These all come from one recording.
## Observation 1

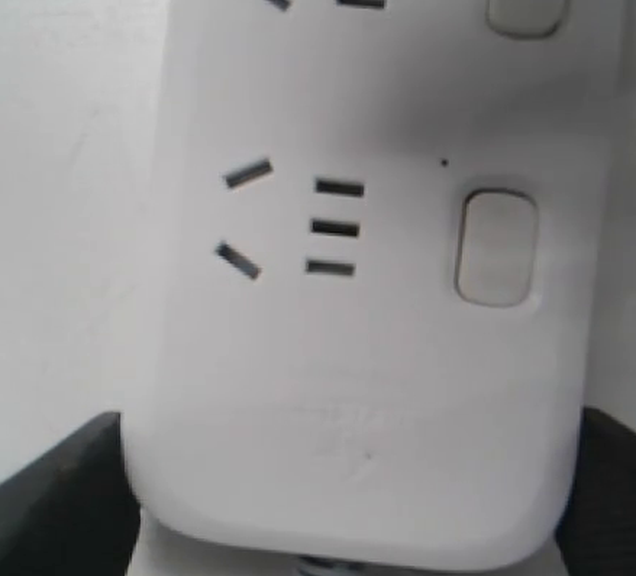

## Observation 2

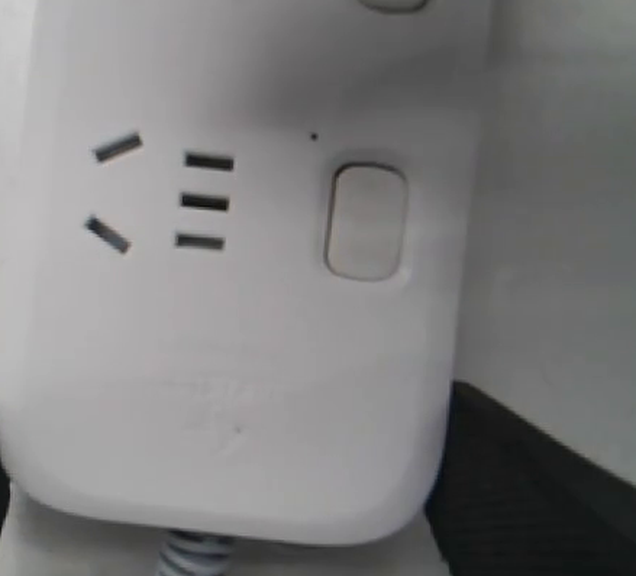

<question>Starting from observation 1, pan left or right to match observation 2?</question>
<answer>Right.</answer>
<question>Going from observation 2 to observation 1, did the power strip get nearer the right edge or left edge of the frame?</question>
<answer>Right edge.</answer>
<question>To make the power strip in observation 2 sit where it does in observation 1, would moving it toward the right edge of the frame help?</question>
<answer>Yes.</answer>
